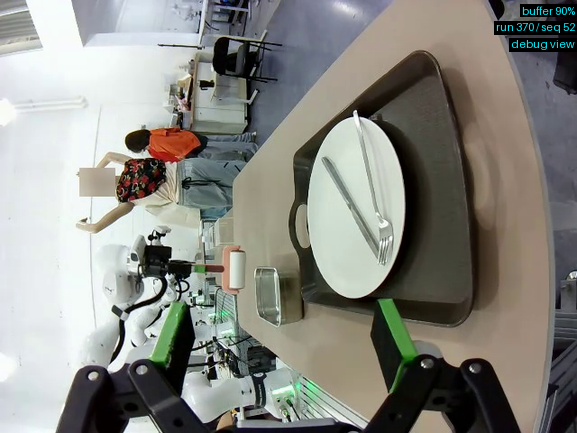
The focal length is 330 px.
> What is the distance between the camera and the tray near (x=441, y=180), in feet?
1.1
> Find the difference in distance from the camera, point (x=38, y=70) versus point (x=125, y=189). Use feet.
5.5
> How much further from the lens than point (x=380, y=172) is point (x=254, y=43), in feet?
10.7
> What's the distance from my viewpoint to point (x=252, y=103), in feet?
13.6
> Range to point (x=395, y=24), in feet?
1.2
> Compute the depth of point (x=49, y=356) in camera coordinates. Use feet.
12.1
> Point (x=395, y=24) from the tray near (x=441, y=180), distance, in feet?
0.8
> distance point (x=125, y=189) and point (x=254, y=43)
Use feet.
9.2
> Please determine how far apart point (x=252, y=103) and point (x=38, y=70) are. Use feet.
11.2
